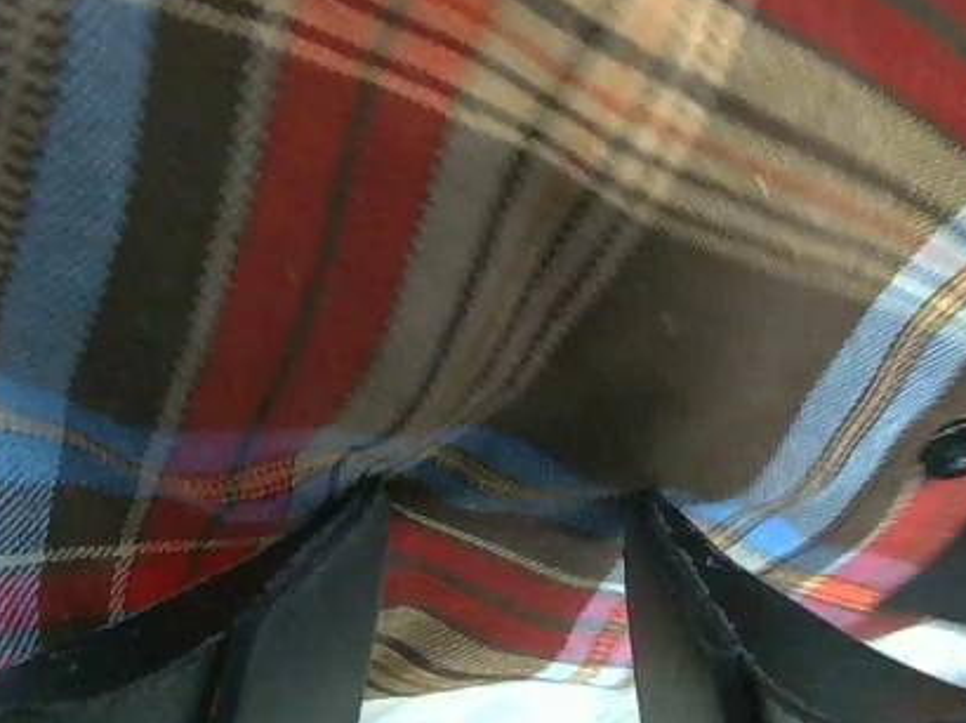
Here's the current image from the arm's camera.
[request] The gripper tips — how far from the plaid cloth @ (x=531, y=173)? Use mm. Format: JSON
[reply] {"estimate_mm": 64}
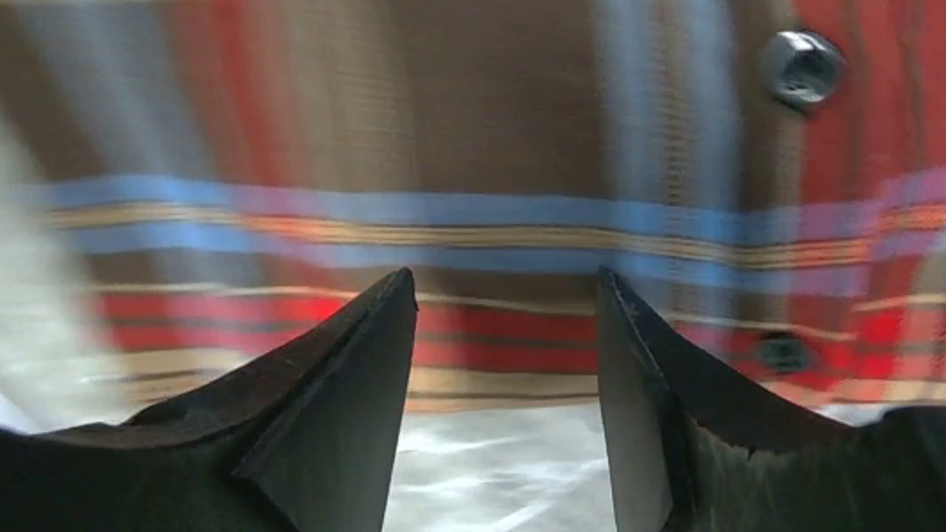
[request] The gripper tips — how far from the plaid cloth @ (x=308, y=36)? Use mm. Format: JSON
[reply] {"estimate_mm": 76}
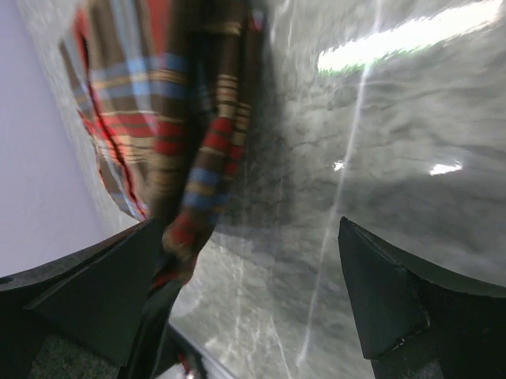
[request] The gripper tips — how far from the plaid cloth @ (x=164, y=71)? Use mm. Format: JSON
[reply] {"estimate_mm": 87}
